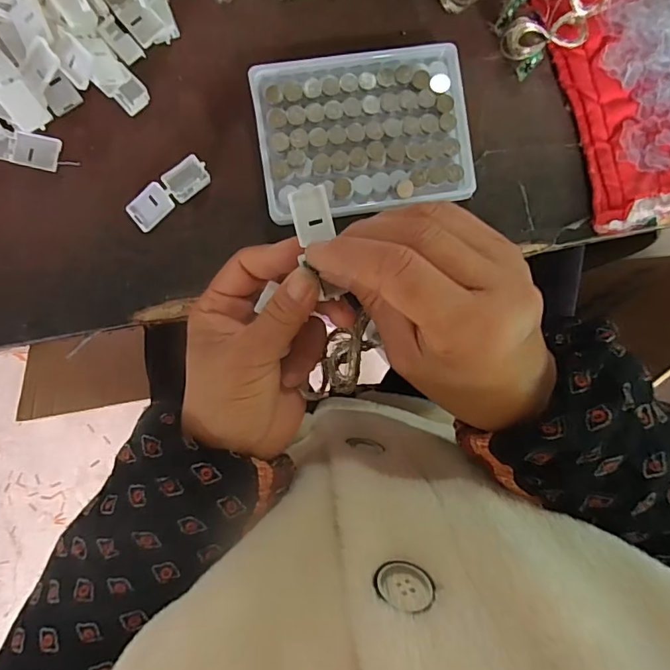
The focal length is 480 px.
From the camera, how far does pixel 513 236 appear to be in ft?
1.053

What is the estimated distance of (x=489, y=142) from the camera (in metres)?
0.316

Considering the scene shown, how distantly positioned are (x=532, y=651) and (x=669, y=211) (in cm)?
29.1

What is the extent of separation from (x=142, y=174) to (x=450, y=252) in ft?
0.675

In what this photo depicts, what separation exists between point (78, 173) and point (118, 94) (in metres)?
0.055

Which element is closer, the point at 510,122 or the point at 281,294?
the point at 281,294

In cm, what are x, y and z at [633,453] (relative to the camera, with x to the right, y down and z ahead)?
(13.8, 5.4, 23.6)

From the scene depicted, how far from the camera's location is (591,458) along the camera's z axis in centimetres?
23.0

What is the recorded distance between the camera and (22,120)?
0.256 metres

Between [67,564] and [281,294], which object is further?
[67,564]

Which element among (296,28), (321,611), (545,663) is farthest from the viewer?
(296,28)

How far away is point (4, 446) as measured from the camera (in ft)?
3.199

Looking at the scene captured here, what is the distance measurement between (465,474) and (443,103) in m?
0.217

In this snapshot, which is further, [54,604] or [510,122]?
[510,122]

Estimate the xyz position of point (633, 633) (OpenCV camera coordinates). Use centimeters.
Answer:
(10.9, 10.9, 19.3)

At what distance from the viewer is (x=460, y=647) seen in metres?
0.182

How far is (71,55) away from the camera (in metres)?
0.254

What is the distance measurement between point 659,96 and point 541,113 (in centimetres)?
7.9

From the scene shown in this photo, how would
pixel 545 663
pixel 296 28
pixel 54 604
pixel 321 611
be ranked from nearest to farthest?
1. pixel 545 663
2. pixel 321 611
3. pixel 54 604
4. pixel 296 28

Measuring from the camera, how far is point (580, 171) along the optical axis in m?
0.324

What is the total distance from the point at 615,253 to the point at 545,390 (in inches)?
28.65

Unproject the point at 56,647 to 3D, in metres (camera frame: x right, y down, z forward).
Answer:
(-0.145, 0.161, 0.258)

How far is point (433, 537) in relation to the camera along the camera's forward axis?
22.2 centimetres
